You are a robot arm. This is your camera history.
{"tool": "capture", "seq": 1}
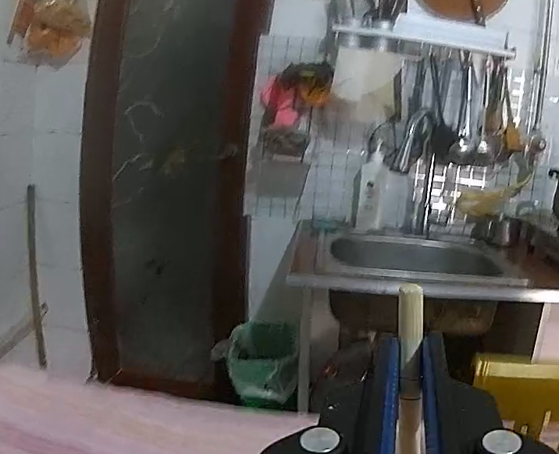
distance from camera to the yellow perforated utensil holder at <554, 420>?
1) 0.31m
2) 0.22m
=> 1
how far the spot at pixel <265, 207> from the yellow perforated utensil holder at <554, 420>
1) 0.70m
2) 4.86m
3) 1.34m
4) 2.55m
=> 3
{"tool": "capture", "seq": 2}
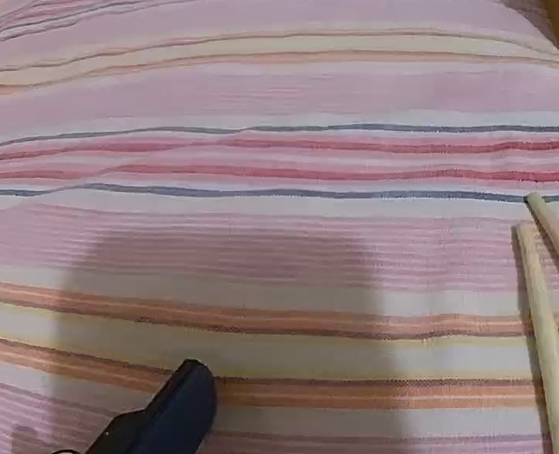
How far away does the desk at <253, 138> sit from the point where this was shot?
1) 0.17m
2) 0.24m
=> 1
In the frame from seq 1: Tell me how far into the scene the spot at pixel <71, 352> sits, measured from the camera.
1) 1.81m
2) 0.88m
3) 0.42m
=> 1
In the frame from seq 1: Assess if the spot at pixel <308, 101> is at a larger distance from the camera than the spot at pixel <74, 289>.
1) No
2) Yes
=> 1
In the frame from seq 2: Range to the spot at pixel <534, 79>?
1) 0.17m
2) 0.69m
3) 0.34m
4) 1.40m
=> 1
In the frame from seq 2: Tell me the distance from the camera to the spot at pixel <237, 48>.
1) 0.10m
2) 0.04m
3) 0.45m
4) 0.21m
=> 4
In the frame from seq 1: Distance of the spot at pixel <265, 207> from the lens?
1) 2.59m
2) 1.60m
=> 2
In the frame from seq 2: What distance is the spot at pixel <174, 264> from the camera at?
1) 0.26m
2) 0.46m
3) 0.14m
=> 3
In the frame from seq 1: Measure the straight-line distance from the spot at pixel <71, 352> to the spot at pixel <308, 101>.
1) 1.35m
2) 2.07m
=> 1
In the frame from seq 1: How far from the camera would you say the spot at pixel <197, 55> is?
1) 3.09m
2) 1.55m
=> 2
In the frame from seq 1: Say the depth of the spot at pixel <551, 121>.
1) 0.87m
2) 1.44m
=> 2
